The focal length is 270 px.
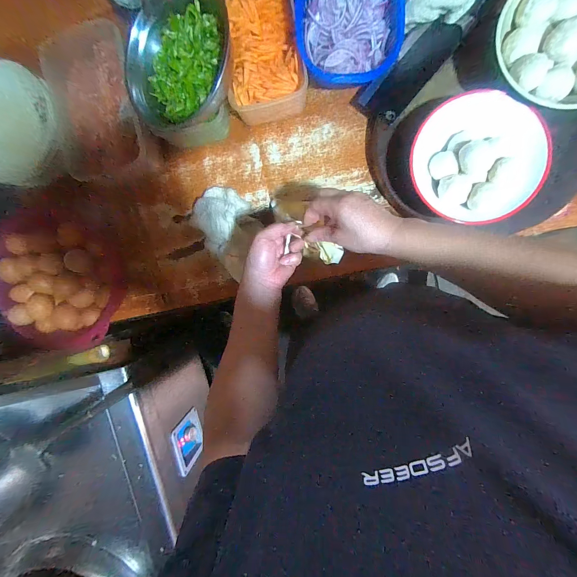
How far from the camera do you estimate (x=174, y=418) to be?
30.94 inches

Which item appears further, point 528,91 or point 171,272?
point 171,272

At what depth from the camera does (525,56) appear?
407 mm

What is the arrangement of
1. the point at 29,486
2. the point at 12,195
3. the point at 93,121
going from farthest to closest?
the point at 29,486 → the point at 12,195 → the point at 93,121

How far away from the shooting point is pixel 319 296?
43.3 centimetres

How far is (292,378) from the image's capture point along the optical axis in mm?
369

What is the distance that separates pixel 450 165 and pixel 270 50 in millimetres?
391

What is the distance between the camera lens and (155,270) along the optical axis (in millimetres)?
621

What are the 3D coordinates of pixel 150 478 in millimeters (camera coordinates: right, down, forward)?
(-328, 452, 652)

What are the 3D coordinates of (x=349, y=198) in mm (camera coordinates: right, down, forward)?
(77, -115, 350)

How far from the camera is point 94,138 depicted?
1.780 feet

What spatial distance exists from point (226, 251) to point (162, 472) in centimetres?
58.4

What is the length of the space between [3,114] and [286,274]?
0.714 m

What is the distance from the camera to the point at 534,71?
0.399m

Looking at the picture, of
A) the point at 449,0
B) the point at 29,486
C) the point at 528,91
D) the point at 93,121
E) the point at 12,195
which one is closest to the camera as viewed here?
the point at 528,91

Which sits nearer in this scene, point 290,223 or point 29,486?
point 290,223

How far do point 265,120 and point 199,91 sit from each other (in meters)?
0.135

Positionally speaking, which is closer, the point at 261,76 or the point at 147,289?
the point at 261,76

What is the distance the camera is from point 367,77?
0.486 metres

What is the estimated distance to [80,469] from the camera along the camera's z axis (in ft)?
2.526

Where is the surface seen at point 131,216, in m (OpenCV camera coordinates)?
(-0.344, -0.157, 0.599)

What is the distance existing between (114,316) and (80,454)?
477mm

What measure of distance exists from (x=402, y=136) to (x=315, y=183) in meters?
0.174
